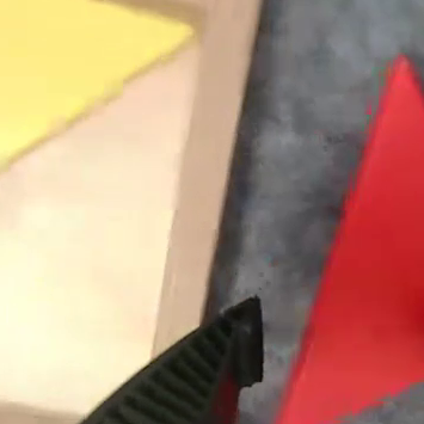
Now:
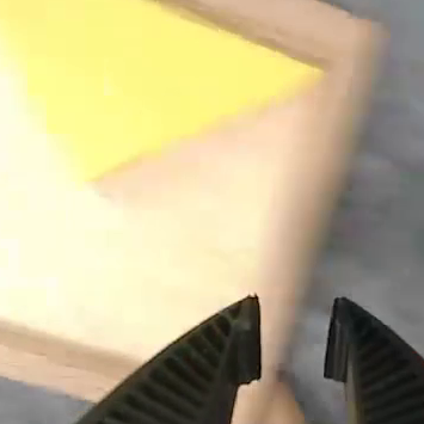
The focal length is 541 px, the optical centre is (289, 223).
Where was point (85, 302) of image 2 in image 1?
out of view
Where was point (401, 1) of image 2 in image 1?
out of view
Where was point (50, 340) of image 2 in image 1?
out of view
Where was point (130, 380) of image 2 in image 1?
on the gripper
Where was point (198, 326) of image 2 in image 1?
on the gripper
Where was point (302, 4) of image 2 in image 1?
out of view
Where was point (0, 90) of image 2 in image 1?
out of view
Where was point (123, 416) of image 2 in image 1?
on the gripper
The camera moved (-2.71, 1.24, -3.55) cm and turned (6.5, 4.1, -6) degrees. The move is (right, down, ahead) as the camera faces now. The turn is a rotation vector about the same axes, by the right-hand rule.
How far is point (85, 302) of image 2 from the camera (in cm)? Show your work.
Match in image 1: out of view, so can't triangulate
Depth by eye ≈ 15.5 cm
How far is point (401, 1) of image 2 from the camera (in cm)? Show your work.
Match in image 1: out of view, so can't triangulate
Depth by eye ≈ 14.3 cm
